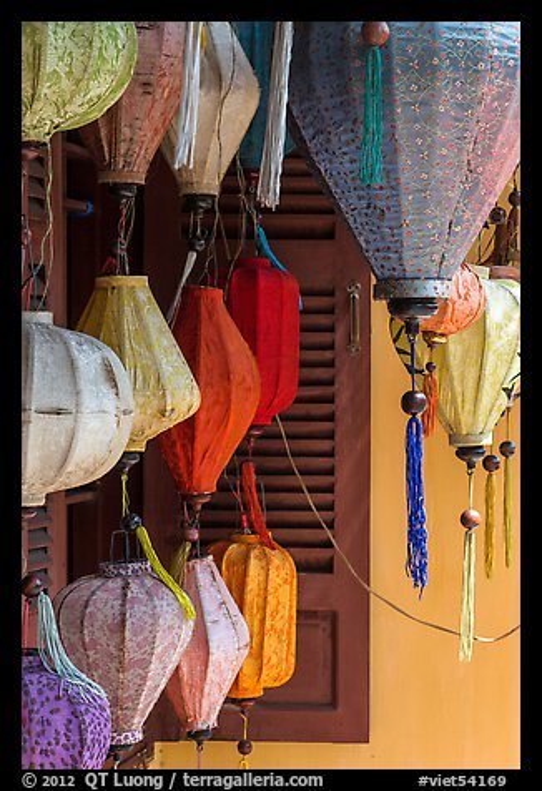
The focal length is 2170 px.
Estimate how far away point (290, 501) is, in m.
4.32
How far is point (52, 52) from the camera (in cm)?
272.3
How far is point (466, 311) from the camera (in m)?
3.67
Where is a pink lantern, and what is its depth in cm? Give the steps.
Position in the image: (208, 650)
Endpoints: (198, 748), (211, 557)
Apparent size = √((211 − 198)² + (748 − 557)²) = 191 px
Physical size ≈ 30.9 cm
Depth = focal length × physical size ÷ apparent size = 2170 × 30.9 ÷ 191 = 351.1 cm
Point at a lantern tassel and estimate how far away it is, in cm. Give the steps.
Position in the image: (276, 117)
Endpoints: (268, 205), (285, 22)
Apparent size = √((285 − 268)² + (205 − 22)²) = 184 px
Physical size ≈ 25.3 cm
Depth = focal length × physical size ÷ apparent size = 2170 × 25.3 ÷ 184 = 298.4 cm
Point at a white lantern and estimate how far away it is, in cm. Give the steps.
Position in the image: (68, 407)
Endpoints: (68, 329), (70, 487)
Apparent size = √((70 − 68)² + (487 − 329)²) = 158 px
Physical size ≈ 21.0 cm
Depth = focal length × physical size ÷ apparent size = 2170 × 21.0 ÷ 158 = 288.4 cm
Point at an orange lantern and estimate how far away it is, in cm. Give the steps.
Position in the image: (218, 396)
Endpoints: (195, 539), (218, 289)
Apparent size = √((218 − 195)² + (539 − 289)²) = 251 px
Physical size ≈ 40.2 cm
Depth = focal length × physical size ÷ apparent size = 2170 × 40.2 ÷ 251 = 347.5 cm
